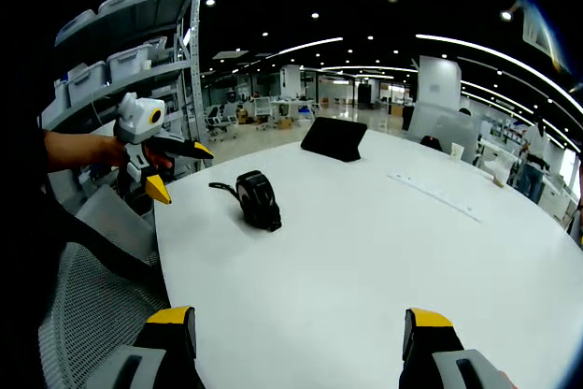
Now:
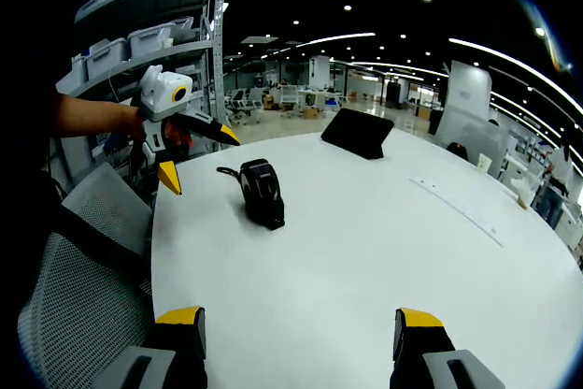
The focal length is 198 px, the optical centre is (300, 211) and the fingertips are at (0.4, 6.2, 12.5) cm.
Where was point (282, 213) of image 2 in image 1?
[279, 216]
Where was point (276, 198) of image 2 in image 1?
[271, 204]
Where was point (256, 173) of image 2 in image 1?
[253, 183]
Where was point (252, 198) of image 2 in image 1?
[251, 206]
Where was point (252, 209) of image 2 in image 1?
[251, 216]
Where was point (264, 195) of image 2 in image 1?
[262, 202]
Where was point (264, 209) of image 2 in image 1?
[262, 214]
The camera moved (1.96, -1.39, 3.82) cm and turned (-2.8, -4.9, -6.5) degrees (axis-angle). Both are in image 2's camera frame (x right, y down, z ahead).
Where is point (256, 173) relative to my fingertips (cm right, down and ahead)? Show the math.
Match in image 1: (253, 183)
Lens distortion: small
Without the rotation = (253, 183) rotated by (2.8, 4.9, 6.5) degrees = (274, 169)
Disparity in x = 274 − 256 = 18 px
Pixels from centre = 274 − 300 = -26 px
Depth = (focal length × move right − pixels from centre × move ahead) ÷ disparity = (198 × 1.96 − (-26) × 3.82) ÷ 18 = (388.08 − (-99.32)) ÷ 18 = 487.4 ÷ 18 = 27.1 cm
Right of the camera ≈ -6.2 cm
Down from the camera ≈ -5.4 cm
From the fingertips = (right, down, depth) − fingertips = (-6.2, -5.4, 27.1) − (0.4, 6.2, 12.5) = (-6.6, -11.6, 14.6) cm
Between the fingers? no
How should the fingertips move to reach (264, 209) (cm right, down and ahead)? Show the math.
Match in image 1: (262, 214)
Lens distortion: small
Without the rotation = (262, 214) rotated by (2.8, 4.9, 6.5) degrees = (280, 201)
Disparity in x = 280 − 264 = 16 px
Pixels from centre = 280 − 300 = -20 px
Depth = (focal length × move right − pixels from centre × move ahead) ÷ disparity = (198 × 1.96 − (-20) × 3.82) ÷ 16 = (388.08 − (-76.4)) ÷ 16 = 464.48 ÷ 16 = 29.0 cm
Right of the camera = (x − centre x) × depth ÷ focal length = (264 − 300) × 29.0 ÷ 198 = -5.3 cm
Down from the camera = (y − centre y) × depth ÷ focal length = (209 − 211) × 29.0 ÷ 198 = -0.3 cm
From the fingertips = (right, down, depth) − fingertips = (-5.3, -0.3, 29.0) − (0.4, 6.2, 12.5) = (-5.7, -6.5, 16.5) cm
Between the fingers? no
